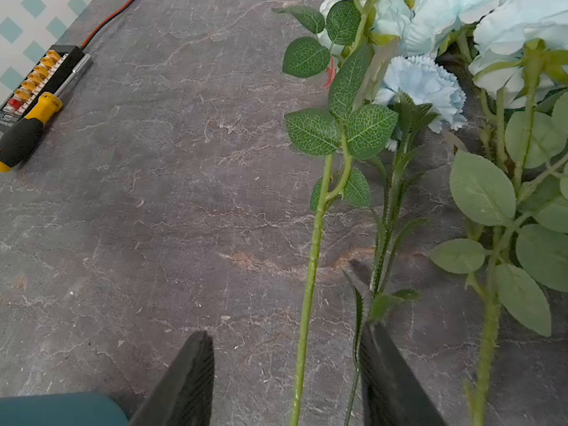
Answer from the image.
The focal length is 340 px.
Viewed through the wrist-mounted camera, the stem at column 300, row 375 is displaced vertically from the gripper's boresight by 0.093 m down.
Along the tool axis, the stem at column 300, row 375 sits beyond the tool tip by 0.057 m.
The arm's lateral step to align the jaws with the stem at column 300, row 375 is 0.010 m to the right.
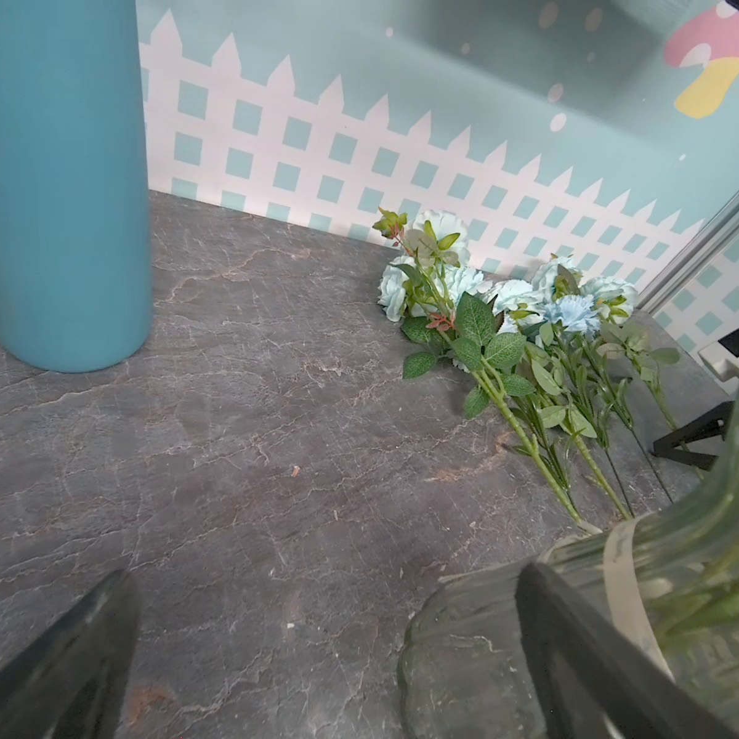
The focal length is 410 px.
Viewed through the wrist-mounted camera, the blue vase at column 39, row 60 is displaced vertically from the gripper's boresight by 0.114 m up.
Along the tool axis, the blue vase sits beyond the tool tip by 0.139 m.
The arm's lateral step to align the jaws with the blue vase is 0.117 m to the left.
